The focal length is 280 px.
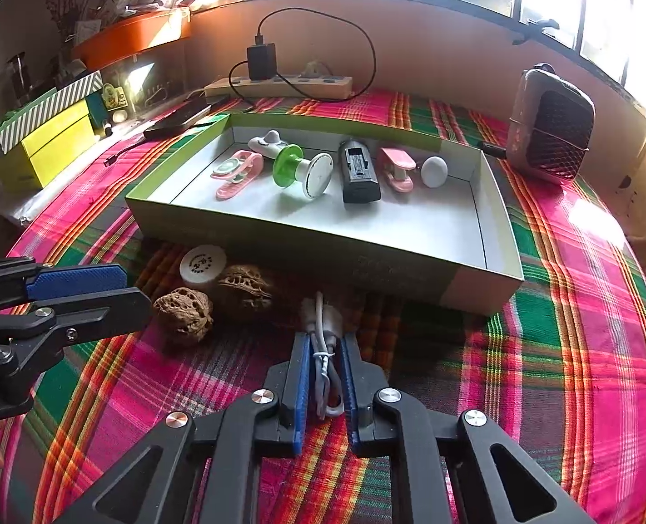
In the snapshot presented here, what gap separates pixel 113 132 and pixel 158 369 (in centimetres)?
49.8

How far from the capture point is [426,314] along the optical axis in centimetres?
13.8

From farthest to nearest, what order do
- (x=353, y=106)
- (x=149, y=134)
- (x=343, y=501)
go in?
(x=353, y=106), (x=149, y=134), (x=343, y=501)

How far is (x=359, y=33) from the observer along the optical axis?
14.92 inches

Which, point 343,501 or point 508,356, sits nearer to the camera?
point 343,501

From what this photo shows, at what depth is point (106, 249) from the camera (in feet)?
0.555

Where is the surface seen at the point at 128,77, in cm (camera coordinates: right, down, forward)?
(-36.6, -35.5, 34.4)

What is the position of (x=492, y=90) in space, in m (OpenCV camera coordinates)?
(0.310, -0.319, 0.373)

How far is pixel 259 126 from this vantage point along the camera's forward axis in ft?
0.796

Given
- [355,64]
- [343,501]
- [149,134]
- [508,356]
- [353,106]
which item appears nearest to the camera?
[343,501]

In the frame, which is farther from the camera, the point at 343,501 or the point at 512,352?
the point at 512,352

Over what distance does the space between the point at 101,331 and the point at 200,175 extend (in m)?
0.177

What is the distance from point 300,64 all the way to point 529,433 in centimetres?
61.3

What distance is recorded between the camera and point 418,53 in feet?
1.233

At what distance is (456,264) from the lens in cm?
11.5

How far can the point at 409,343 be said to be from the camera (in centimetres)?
12.8

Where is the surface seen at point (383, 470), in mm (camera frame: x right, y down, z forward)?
(25, 85, 89)

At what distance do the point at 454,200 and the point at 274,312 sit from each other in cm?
16.3

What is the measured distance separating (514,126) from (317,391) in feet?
1.077

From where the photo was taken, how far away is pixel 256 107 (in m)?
0.356

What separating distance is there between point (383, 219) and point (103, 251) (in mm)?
213

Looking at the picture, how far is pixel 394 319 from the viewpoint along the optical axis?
13.7 centimetres
